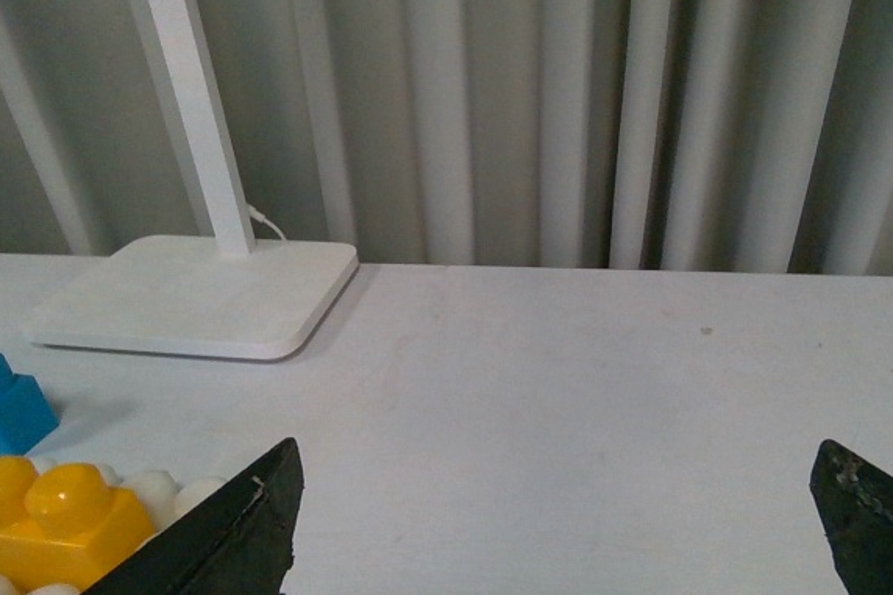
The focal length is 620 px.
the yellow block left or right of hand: left
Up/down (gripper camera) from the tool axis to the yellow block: down
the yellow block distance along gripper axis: 8 cm
